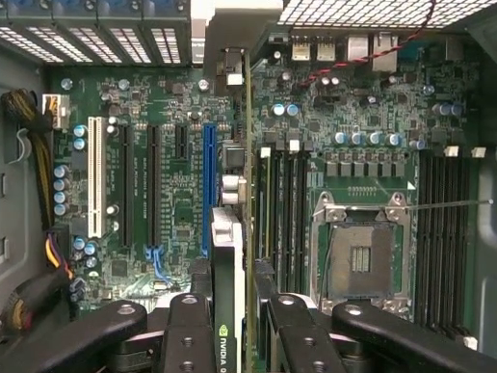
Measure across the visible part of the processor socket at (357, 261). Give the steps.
Physical span ~ 4.7 cm
Opposite edges: (330, 261), (391, 261)
Apparent span = 391 - 330 = 61 px
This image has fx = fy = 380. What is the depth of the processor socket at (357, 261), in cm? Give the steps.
Distance = focal length * physical span / apparent span = 380 * 4.7 / 61 = 29.3 cm
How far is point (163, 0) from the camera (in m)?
0.162
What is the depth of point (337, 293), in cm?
28.3
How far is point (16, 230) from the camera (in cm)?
23.8
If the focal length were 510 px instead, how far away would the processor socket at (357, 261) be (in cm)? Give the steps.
Distance = focal length * physical span / apparent span = 510 * 4.7 / 61 = 39.3 cm
